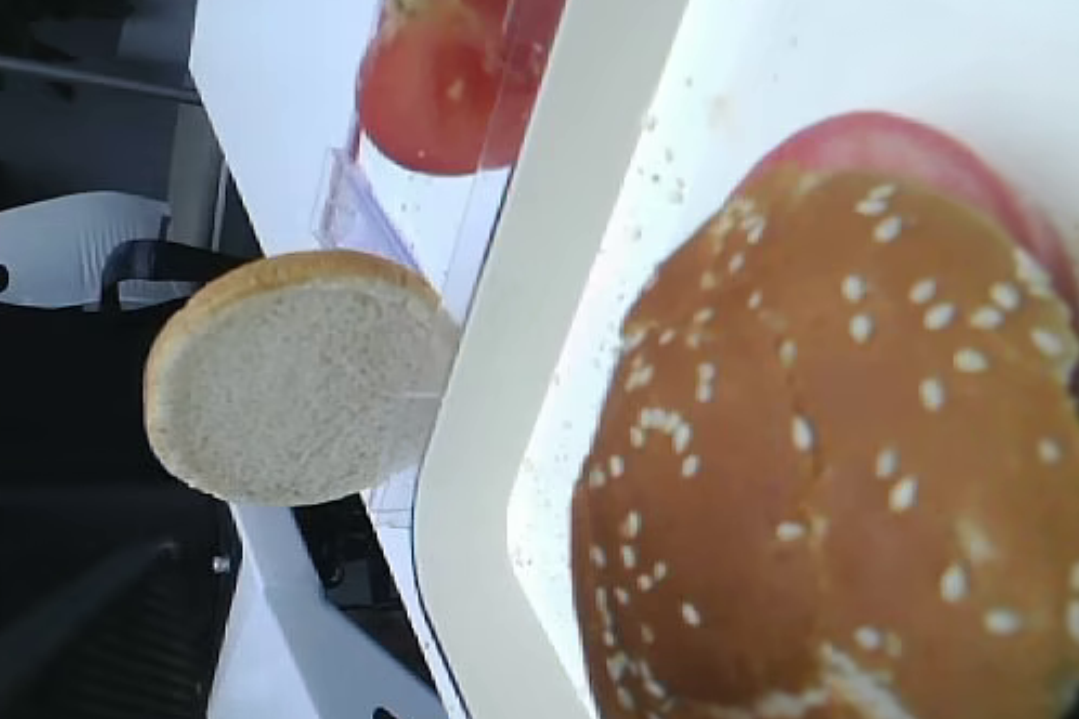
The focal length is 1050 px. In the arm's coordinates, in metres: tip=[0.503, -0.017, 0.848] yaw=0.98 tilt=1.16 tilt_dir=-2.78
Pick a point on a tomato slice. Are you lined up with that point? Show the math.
Tomato slice: pixel (880, 141)
Where the gripper would land, going straight down: (998, 611)
Gap right in the picture ≈ 0.010 m, ignoring height (the point only appears left of the landing spot because of the viewpoint)
Gap up in the picture ≈ 0.063 m
Picture right, in the arm's axes = (cos(yaw), sin(yaw)) = (cos(0.98), sin(0.98)) = (0.557, 0.830)
Picture up, in the arm's axes = (-sin(yaw), cos(yaw)) = (-0.830, 0.557)
Move = gap right * picture right + gap up * picture up = 0.010 * (0.557, 0.830) + 0.063 * (-0.830, 0.557) = (-0.047, 0.043) m
Target = tip + move = (0.503, -0.017) + (-0.047, 0.043) = (0.456, 0.026) m
Distance to move = sqrt((-0.047)^2 + 0.043^2) = 0.064 m
Lined up (within 0.02 m)? 0.064 >= 0.02, so no
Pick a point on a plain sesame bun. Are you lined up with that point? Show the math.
Plain sesame bun: pixel (297, 373)
Where the gripper would land, going straight down: (998, 611)
Gap right in the picture ≈ -0.172 m
Gap up in the picture ≈ 0.051 m
Picture right, in the arm's axes = (cos(yaw), sin(yaw)) = (cos(0.98), sin(0.98)) = (0.557, 0.830)
Picture up, in the arm's axes = (-sin(yaw), cos(yaw)) = (-0.830, 0.557)
Move = gap right * picture right + gap up * picture up = -0.172 * (0.557, 0.830) + 0.051 * (-0.830, 0.557) = (-0.138, -0.114) m
Target = tip + move = (0.503, -0.017) + (-0.138, -0.114) = (0.365, -0.131) m
Distance to move = sqrt((-0.138)^2 + (-0.114)^2) = 0.179 m
Lined up (within 0.02 m)? 0.179 >= 0.02, so no
